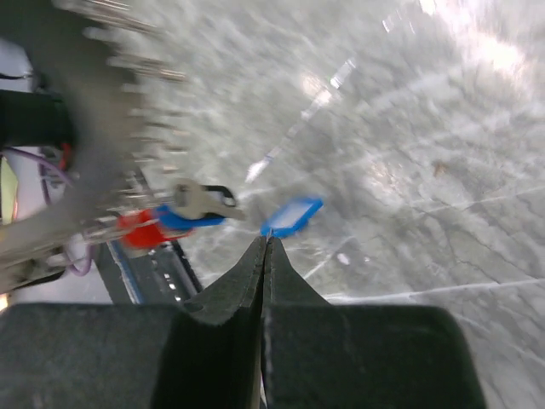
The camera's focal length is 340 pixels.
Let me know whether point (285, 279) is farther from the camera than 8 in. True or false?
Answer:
False
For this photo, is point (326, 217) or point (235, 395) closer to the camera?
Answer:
The nearer to the camera, of point (326, 217) and point (235, 395), is point (235, 395).
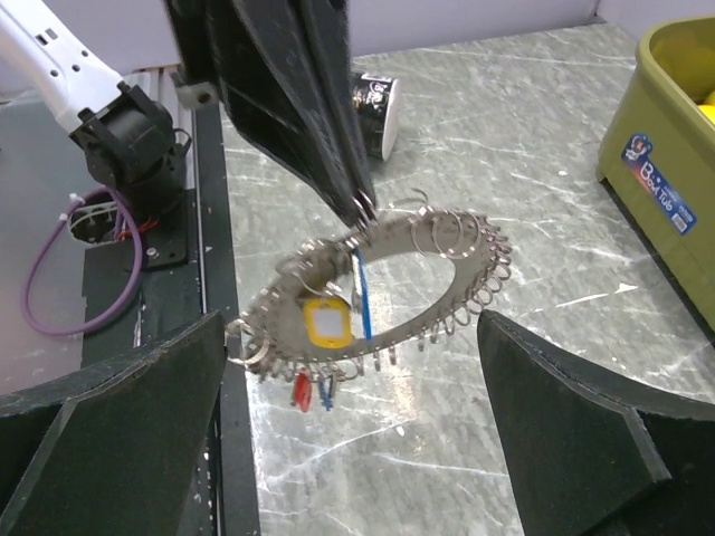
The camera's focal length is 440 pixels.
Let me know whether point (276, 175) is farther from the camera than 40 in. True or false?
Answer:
False
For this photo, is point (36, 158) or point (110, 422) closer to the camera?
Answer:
The nearer to the camera, of point (36, 158) and point (110, 422), is point (110, 422).
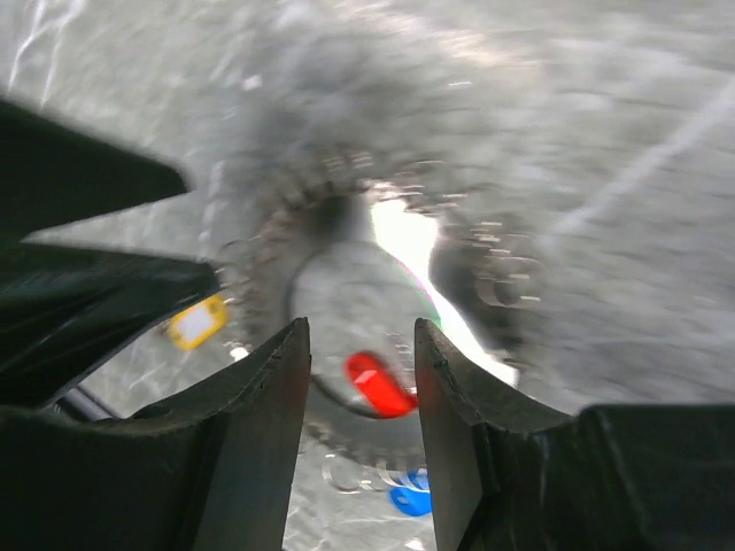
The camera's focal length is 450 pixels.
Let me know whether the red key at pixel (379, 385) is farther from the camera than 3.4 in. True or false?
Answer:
True
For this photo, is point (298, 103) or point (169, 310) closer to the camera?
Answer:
The nearer to the camera, of point (298, 103) and point (169, 310), is point (169, 310).
